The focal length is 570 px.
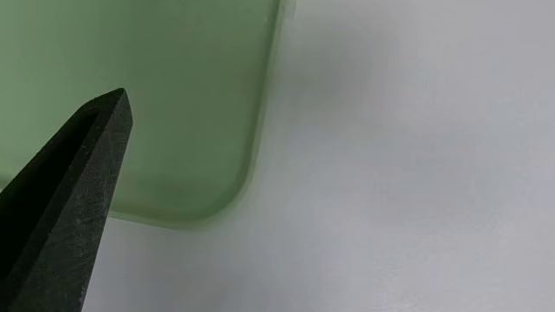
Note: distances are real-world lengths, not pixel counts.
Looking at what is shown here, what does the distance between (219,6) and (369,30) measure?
75mm

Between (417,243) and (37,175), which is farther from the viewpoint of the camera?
(417,243)

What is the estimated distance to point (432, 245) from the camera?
0.900 feet

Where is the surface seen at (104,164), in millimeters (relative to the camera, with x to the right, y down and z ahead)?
(-32, 1, 105)

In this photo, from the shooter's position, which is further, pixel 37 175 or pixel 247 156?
pixel 247 156

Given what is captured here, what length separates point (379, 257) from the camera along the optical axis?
10.84 inches

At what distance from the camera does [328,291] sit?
0.276 metres

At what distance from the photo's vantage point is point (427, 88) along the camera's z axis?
0.275 metres

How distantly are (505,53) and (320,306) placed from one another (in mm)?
154

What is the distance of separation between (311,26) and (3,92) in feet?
0.514

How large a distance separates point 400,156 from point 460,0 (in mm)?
83

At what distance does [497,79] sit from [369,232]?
0.098 m

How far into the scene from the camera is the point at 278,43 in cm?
27.8

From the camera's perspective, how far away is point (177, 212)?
0.916 feet

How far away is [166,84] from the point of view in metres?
0.280

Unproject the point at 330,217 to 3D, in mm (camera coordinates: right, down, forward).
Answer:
(26, 30, 277)

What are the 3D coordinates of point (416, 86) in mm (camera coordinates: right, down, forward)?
(69, -34, 276)

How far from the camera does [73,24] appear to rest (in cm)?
28.2

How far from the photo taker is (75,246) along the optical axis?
0.299 feet

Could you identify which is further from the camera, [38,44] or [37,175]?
[38,44]

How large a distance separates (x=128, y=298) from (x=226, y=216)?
0.205ft
